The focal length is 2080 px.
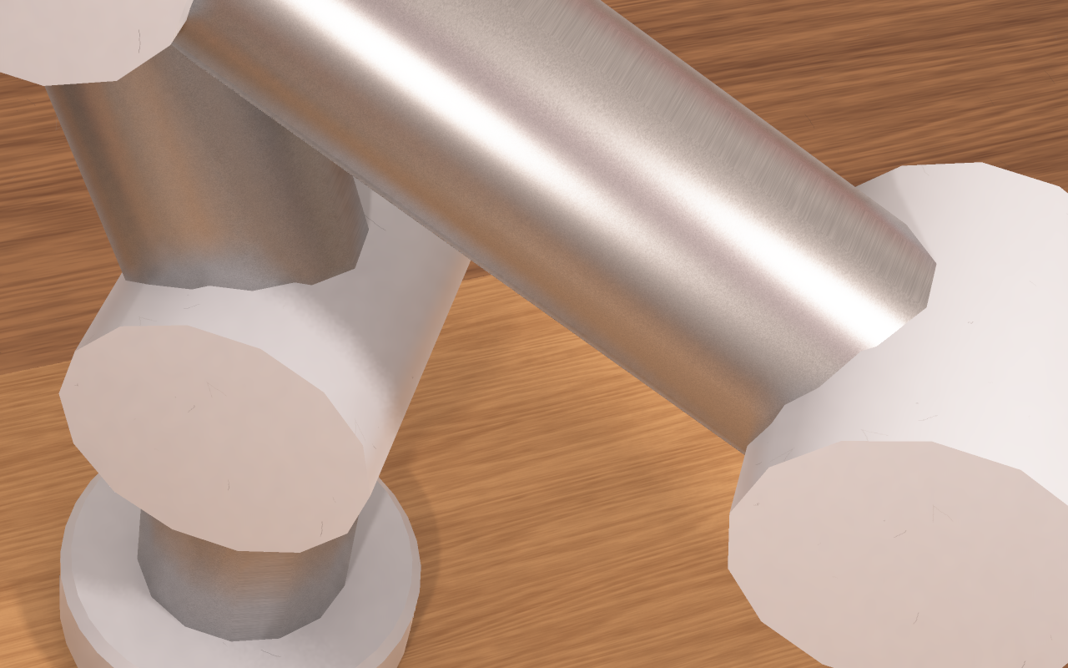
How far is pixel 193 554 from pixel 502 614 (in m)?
0.16

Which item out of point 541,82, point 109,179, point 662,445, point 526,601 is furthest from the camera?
point 662,445

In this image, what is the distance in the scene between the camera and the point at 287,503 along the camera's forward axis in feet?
2.26

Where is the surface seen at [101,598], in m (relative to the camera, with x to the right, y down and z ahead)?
(-0.165, 0.100, 0.790)

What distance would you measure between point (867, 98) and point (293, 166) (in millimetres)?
1785

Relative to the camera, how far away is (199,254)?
644 millimetres

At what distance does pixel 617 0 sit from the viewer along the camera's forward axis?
7.836 ft

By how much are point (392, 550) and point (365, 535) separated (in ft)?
0.04

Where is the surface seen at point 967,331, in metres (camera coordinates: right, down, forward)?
(0.119, -0.001, 0.570)

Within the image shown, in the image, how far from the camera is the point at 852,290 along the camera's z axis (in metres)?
0.57

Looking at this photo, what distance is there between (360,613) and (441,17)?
0.32 meters

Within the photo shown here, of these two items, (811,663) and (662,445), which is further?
(662,445)

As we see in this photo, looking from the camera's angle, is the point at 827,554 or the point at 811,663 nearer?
the point at 827,554

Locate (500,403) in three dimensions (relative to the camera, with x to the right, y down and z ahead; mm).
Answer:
(-15, 31, 938)

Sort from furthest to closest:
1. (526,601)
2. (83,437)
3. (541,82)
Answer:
1. (526,601)
2. (83,437)
3. (541,82)

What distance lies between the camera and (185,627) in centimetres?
78.8

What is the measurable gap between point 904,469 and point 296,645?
0.32m

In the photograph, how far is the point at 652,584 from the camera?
0.89 m

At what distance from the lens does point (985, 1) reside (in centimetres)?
251.9

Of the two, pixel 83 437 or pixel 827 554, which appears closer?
pixel 827 554

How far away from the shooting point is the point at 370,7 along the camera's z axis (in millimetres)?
557

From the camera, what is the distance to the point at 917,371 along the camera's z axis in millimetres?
561

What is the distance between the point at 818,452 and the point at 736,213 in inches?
2.73
